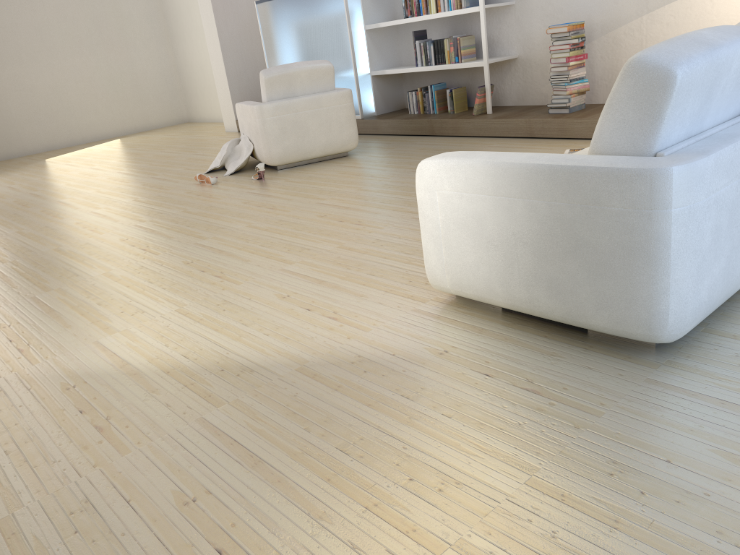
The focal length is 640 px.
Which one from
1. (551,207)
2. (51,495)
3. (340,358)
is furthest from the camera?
(340,358)

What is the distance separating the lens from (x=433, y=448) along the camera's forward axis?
1.60 meters

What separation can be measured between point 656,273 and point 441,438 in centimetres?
72

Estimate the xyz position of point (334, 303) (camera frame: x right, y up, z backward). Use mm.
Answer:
(-140, -106, -2566)

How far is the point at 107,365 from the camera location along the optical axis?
232 centimetres

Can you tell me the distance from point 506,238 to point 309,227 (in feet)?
6.08

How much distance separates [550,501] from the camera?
4.48ft

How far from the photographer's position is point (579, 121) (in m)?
4.98

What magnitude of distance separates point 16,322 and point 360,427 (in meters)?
1.95

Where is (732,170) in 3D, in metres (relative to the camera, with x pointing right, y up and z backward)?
(0.99, 0.29, -1.76)

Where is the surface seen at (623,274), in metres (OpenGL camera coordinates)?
(0.70, 0.01, -1.76)

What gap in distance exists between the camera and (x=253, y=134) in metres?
5.61

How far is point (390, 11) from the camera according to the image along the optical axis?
6.92 m

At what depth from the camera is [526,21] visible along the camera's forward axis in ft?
19.1

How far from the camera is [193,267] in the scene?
10.8ft

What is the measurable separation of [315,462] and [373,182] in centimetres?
322

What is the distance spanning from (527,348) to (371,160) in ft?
12.0

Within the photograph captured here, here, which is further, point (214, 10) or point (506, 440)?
point (214, 10)

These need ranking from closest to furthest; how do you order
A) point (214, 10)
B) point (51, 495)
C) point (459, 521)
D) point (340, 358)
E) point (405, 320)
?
point (459, 521)
point (51, 495)
point (340, 358)
point (405, 320)
point (214, 10)

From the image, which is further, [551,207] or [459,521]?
[551,207]

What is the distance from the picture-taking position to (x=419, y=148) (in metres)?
5.66

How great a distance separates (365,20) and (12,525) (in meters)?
6.19
